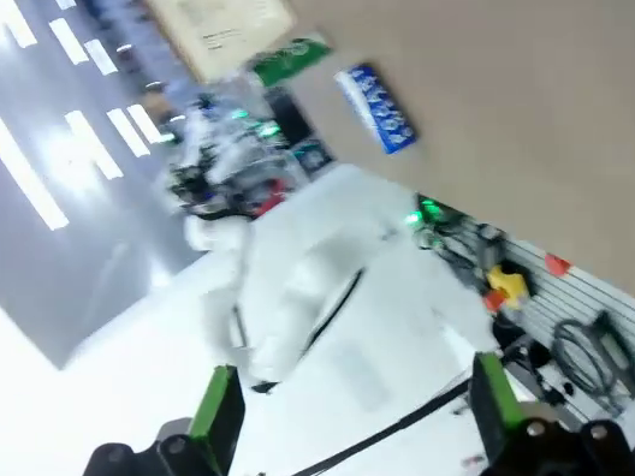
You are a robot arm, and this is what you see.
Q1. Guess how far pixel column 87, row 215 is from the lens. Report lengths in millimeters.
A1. 3307 mm

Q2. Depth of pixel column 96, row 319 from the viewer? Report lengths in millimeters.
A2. 2562 mm

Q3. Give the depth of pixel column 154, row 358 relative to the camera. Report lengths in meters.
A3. 1.943 m

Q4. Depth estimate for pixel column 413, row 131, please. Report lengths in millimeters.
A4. 590 mm

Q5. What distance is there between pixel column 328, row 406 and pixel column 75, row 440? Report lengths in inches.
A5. 59.3 in

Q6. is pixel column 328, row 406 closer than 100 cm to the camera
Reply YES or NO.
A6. NO

